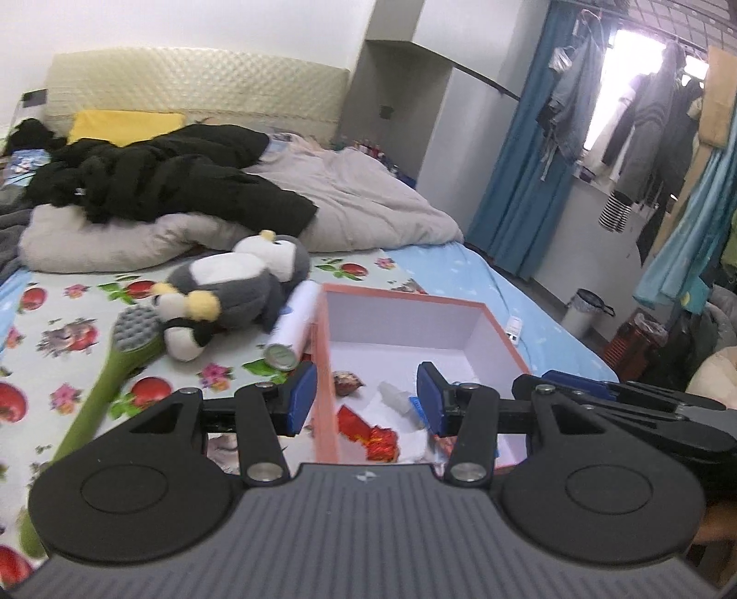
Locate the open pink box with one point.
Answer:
(322,368)

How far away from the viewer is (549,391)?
9.5 centimetres

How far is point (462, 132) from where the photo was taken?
80.59 inches

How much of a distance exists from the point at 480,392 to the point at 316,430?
1.231 ft

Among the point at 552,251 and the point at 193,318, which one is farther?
the point at 552,251

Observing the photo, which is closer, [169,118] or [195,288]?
[195,288]

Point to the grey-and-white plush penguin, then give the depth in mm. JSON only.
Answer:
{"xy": [231, 290], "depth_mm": 497}

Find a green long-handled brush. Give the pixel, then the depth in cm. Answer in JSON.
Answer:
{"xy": [119, 359], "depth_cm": 40.0}

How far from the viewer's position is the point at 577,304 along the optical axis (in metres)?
1.951

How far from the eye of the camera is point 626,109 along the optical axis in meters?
1.165

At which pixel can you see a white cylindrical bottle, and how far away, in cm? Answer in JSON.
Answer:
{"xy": [295, 323], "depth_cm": 55.3}

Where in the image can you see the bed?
(69, 331)

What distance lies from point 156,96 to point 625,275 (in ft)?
9.900

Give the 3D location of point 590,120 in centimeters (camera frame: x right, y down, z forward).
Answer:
(105.8, -80.2, 124.0)

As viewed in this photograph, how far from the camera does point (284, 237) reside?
689 millimetres

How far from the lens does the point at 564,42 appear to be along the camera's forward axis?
162.2cm

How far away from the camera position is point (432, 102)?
74.45 inches

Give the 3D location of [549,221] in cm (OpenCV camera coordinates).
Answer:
(129.1, -48.4, 218.6)

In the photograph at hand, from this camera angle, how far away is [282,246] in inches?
25.29

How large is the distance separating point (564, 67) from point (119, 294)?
2.334m

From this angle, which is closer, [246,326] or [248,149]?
[246,326]

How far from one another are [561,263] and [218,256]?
2388mm
